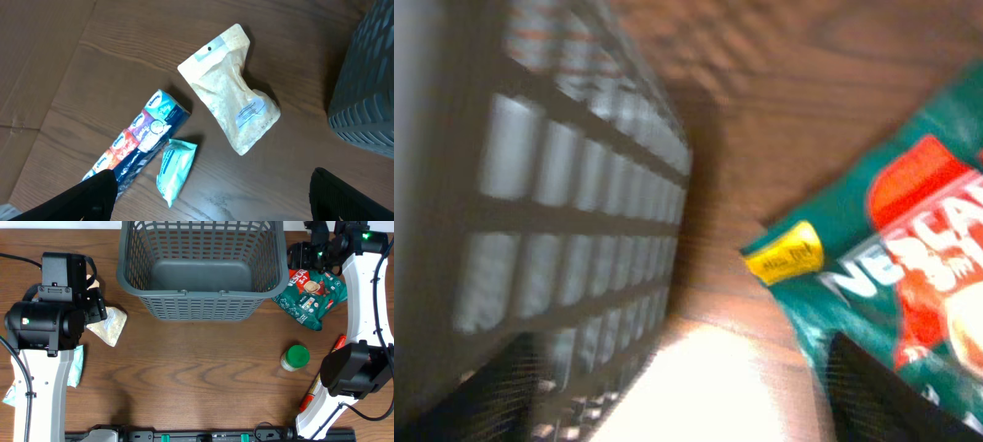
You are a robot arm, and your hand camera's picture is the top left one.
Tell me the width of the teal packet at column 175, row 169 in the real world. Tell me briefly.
Close to 53 millimetres.

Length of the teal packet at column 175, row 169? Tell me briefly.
120 millimetres, roughly.

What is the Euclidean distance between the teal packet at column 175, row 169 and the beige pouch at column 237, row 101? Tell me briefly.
~170 millimetres

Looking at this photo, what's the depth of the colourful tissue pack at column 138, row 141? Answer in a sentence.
The colourful tissue pack at column 138, row 141 sits about 386 millimetres away.

